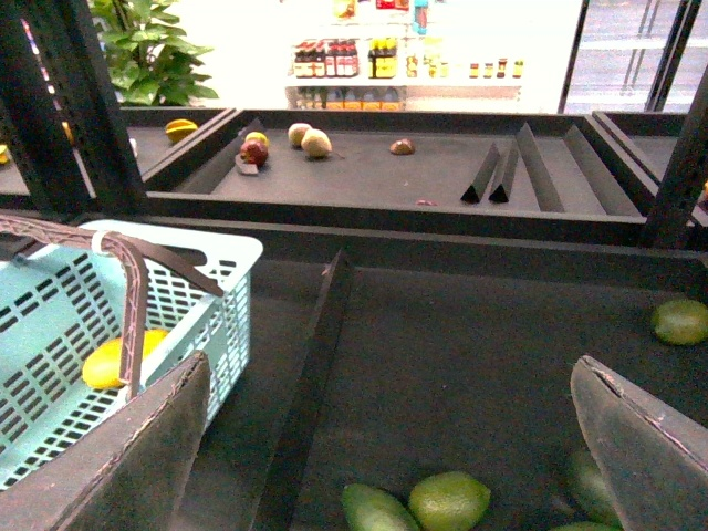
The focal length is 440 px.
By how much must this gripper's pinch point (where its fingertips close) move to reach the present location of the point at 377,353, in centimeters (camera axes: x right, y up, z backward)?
(2.8, -10.3, -57.2)

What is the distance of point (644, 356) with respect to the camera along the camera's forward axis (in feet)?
2.102

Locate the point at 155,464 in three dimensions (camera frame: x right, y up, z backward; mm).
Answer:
(-35, -34, -76)

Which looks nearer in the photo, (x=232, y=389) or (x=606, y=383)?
(x=606, y=383)

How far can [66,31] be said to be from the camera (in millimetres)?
750

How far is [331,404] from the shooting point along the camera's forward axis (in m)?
0.587

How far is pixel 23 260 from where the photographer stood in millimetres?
532

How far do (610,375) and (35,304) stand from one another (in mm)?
656

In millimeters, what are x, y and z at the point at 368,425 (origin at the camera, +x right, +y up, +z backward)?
(19, -198, -562)

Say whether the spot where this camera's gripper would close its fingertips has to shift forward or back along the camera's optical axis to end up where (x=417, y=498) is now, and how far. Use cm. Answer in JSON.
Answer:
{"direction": "forward", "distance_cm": 33.9}

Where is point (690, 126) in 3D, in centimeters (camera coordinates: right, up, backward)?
(52.2, 22.4, -67.7)

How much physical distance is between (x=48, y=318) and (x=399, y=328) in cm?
49.5

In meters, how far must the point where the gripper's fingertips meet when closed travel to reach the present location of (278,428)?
0.422

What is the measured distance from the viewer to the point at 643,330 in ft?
2.261

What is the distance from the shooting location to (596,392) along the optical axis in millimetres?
90

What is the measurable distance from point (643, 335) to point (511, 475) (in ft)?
1.168

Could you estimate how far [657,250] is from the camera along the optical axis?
2.462ft

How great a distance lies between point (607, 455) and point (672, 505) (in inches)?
0.57

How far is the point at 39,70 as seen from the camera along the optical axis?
2.630ft

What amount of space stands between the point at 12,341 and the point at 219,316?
255 millimetres

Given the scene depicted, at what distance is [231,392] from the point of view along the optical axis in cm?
59.7

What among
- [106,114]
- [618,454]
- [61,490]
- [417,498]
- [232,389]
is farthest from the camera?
[106,114]

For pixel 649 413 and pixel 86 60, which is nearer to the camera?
pixel 649 413

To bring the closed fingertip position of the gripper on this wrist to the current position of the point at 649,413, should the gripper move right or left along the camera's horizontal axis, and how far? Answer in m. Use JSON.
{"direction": "right", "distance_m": 0.045}

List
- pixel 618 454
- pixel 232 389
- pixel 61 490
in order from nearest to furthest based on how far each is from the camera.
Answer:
pixel 61 490 → pixel 618 454 → pixel 232 389

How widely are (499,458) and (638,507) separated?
48.0 cm

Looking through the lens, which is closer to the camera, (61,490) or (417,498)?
(61,490)
